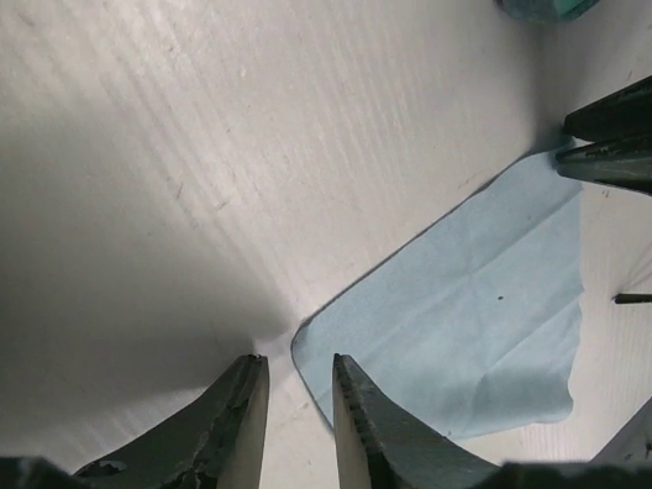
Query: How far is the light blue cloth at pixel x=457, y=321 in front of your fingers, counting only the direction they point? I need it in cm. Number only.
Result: 4.4
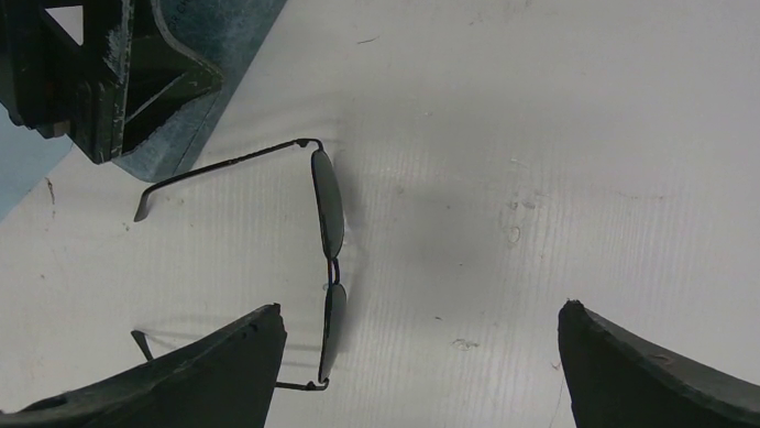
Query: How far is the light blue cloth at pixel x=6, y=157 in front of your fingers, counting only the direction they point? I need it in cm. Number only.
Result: 16.7
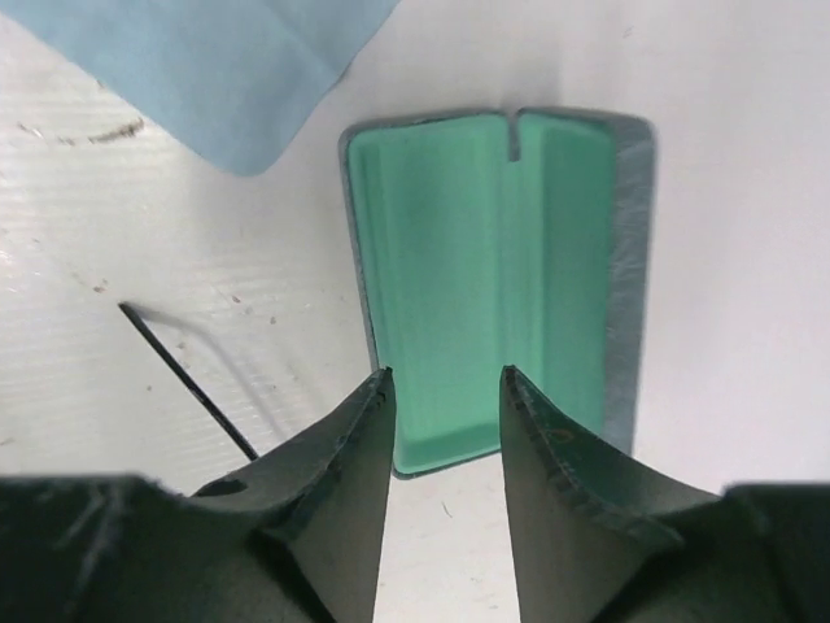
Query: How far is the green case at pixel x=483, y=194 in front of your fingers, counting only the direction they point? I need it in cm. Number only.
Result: 11.2
